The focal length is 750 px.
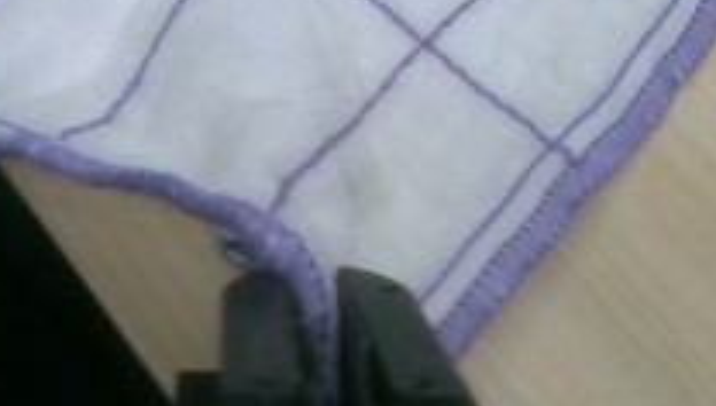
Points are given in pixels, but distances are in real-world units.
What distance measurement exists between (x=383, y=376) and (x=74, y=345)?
0.181 metres

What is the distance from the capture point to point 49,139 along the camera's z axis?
4.98 inches

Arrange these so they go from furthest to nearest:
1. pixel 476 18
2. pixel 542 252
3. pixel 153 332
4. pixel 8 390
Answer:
pixel 8 390, pixel 476 18, pixel 542 252, pixel 153 332

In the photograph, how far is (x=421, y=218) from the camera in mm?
149

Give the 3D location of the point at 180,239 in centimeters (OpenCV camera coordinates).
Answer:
(-3.5, 0.7, 14.3)

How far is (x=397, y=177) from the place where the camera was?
0.155m

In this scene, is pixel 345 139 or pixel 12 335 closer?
pixel 345 139

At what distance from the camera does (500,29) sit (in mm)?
178

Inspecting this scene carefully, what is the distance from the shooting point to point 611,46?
0.180 m

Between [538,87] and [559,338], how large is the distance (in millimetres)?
56

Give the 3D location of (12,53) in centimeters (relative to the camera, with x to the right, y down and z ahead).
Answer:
(-6.6, -2.9, 13.8)

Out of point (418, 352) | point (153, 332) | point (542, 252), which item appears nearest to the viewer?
point (418, 352)

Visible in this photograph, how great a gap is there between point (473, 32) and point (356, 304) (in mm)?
101

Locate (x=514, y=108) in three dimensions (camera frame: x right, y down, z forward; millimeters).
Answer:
(32, -20, 169)

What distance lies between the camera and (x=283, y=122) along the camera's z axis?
0.475 feet

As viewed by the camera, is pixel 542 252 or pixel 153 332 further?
pixel 542 252

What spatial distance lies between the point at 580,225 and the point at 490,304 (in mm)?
26

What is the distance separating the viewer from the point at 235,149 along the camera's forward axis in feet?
0.442

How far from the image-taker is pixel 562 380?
0.472ft

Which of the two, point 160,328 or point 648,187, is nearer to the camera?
point 160,328

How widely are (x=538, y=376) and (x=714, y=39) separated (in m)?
0.091

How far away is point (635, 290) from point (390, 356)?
89 millimetres

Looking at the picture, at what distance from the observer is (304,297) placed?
0.318 feet
